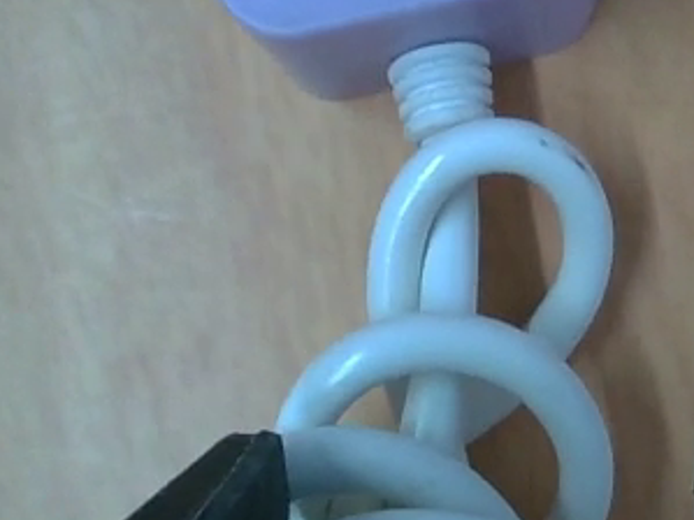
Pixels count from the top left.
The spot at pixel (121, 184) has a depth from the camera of 5.7 inches.
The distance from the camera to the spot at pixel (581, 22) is 4.9 inches.
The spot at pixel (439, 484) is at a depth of 4.0 inches.
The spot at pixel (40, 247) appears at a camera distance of 5.8 inches.
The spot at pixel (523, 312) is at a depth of 5.2 inches.
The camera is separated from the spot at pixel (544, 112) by 5.2 inches.
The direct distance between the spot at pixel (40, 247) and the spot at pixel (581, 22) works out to 3.5 inches.
